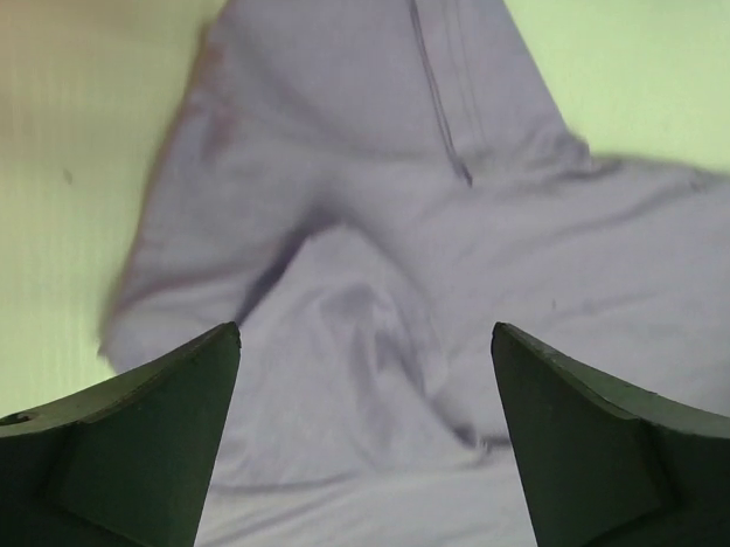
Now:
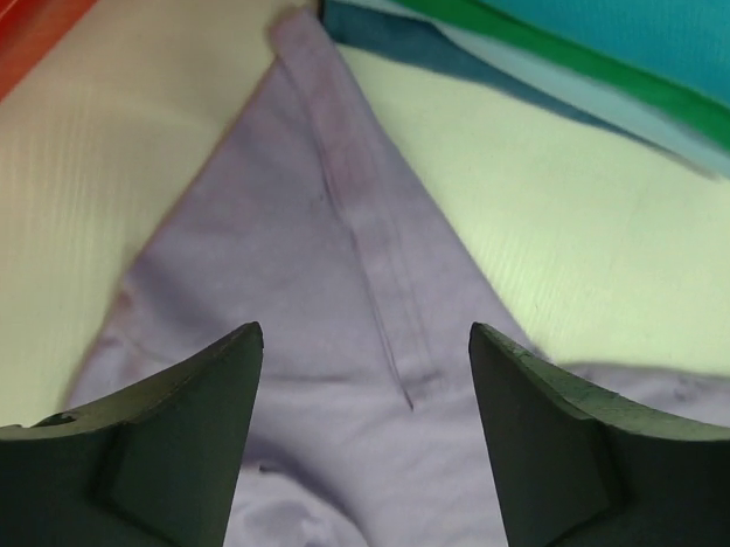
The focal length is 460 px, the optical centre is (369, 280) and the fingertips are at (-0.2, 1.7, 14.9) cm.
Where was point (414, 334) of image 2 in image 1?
[468, 112]
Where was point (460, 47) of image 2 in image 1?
out of view
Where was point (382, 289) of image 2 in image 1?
[440, 65]
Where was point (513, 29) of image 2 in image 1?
out of view
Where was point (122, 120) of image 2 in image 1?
out of view
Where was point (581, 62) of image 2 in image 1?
out of view
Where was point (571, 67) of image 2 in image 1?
out of view
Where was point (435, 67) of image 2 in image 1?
out of view
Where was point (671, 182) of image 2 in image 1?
out of view
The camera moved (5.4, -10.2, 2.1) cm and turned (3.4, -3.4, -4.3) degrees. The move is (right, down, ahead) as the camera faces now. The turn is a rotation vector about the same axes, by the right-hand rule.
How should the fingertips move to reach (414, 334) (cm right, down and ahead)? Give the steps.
Match in image 1: (468, 112)
Lens distortion: small
With the camera's turn undone = (468, 112) rotated by (-3.4, 3.4, 4.3) degrees = (506, 149)
Parallax in y = 149 − 334 = -185 px
Pixels from centre = 149 − 280 = -131 px
Depth = (focal length × move down − pixels from centre × move ahead) / parallax = (460 × (-10.2) − (-131) × 2.1) / (-185) = (-4692 − (-275.1)) / (-185) = -4416.9 / (-185) = 23.9 cm
Right of the camera = (x − centre x) × depth / focal length = (414 − 369) × 23.9 / 460 = 2.3 cm
Down from the camera = (y − centre y) × depth / focal length = (334 − 280) × 23.9 / 460 = 2.8 cm
Offset = (right, down, depth) − fingertips = (2.3, 2.8, 23.9) − (-0.2, 1.7, 14.9) = (2.5, 1.1, 9.0) cm
Between the fingers? no
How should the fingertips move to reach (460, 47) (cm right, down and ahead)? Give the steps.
Match in image 1: out of view, so can't triangulate
Depth by eye ≈ 18.5 cm
Right of the camera = (x − centre x) × depth / focal length = (460 − 369) × 18.5 / 460 = 3.7 cm
Down from the camera = (y − centre y) × depth / focal length = (47 − 280) × 18.5 / 460 = -9.4 cm
Offset = (right, down, depth) − fingertips = (3.7, -9.4, 18.5) − (-0.2, 1.7, 14.9) = (3.9, -11.1, 3.6) cm
Between the fingers? no
